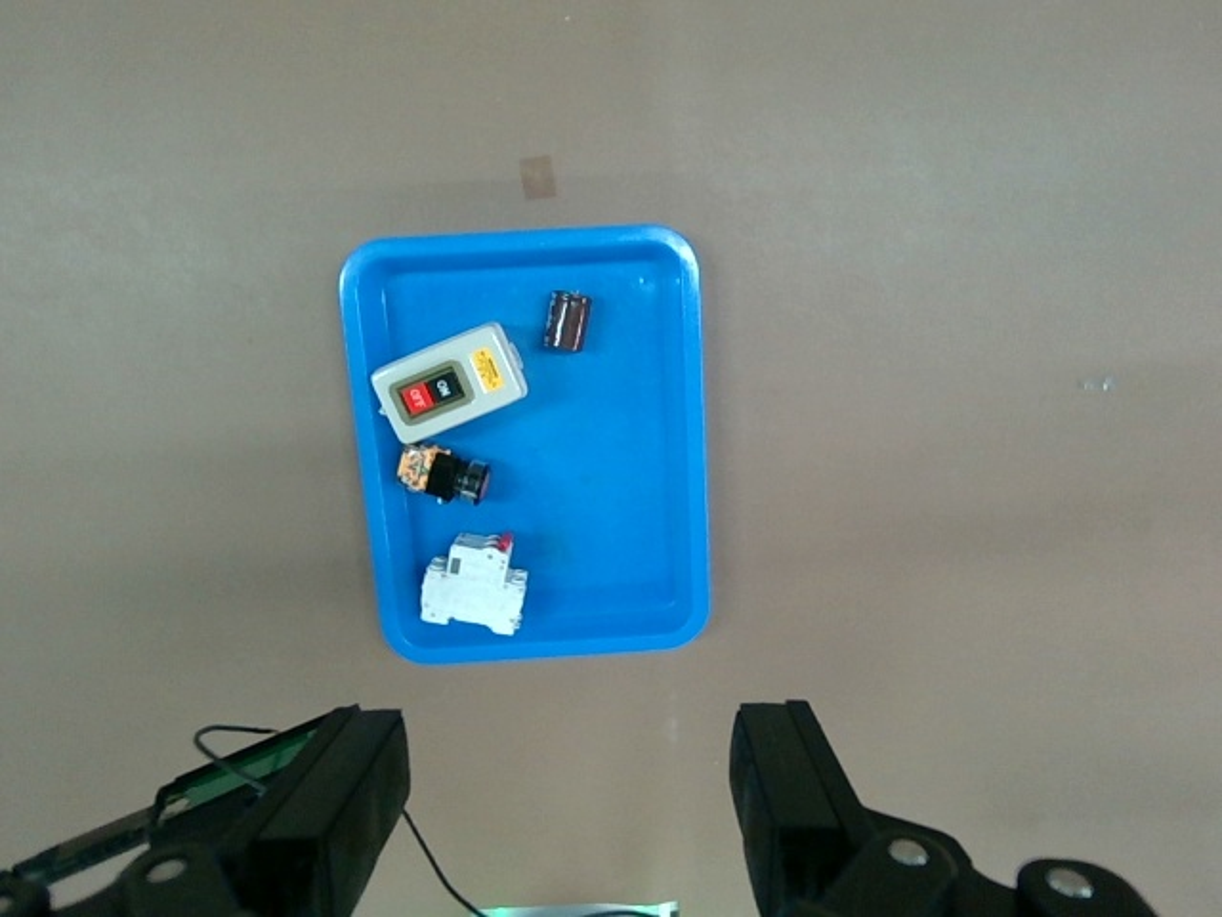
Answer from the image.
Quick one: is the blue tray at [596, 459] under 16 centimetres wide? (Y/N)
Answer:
N
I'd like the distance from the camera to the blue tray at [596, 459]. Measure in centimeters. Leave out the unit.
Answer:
59.9
